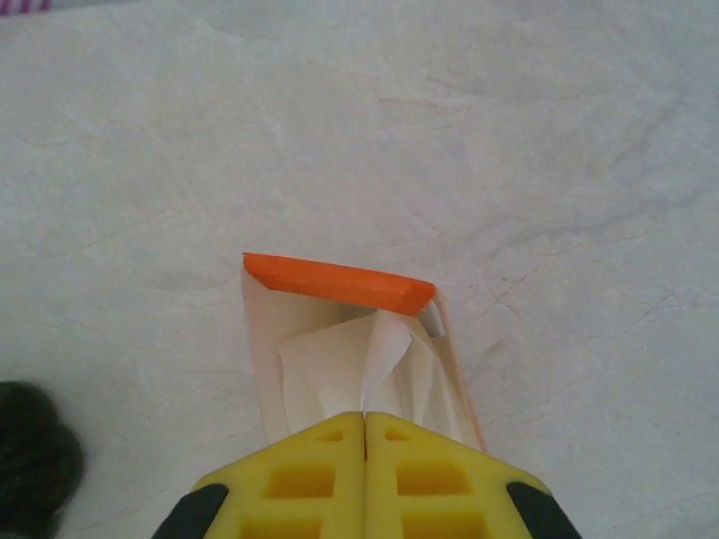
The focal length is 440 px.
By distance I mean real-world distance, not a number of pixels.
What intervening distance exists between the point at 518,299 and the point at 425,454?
0.190 m

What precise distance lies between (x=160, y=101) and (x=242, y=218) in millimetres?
90

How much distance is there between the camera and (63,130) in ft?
0.852

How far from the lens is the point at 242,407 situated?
23.3 cm

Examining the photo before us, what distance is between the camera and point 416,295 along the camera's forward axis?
110 mm

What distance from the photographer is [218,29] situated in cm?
27.2

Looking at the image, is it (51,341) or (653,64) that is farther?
(653,64)

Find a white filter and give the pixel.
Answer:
(382, 348)

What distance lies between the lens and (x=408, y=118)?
10.34 inches

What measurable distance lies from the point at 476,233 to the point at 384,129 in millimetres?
81

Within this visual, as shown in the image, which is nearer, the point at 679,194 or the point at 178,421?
the point at 178,421

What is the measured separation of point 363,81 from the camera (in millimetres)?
267

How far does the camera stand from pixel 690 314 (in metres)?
0.243

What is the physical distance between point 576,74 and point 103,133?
0.288 meters

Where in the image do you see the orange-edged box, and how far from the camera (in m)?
(337, 281), 0.113 m

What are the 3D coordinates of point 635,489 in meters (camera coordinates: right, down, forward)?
(0.146, 0.113, 0.227)

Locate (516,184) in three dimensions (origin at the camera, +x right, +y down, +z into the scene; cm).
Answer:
(9.4, -5.0, 25.6)

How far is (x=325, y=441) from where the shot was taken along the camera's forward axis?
0.255 ft

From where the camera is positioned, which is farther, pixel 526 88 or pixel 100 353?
pixel 526 88
